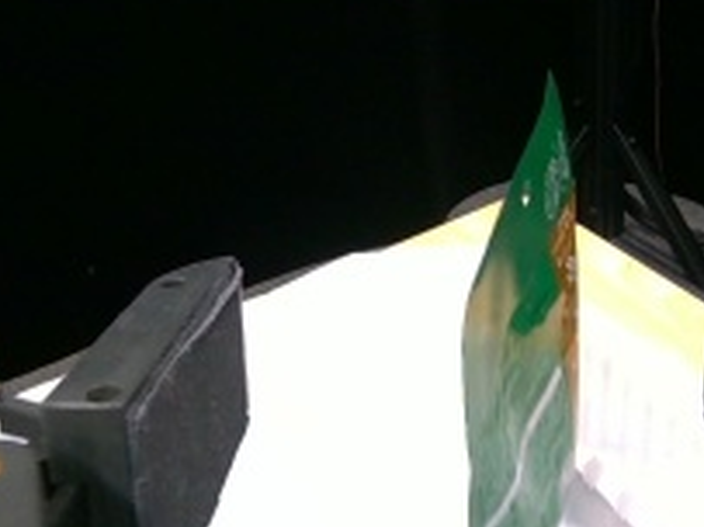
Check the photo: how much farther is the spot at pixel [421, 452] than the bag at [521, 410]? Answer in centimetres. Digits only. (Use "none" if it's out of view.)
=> 21.3
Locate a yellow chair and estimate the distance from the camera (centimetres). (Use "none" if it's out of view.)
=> none
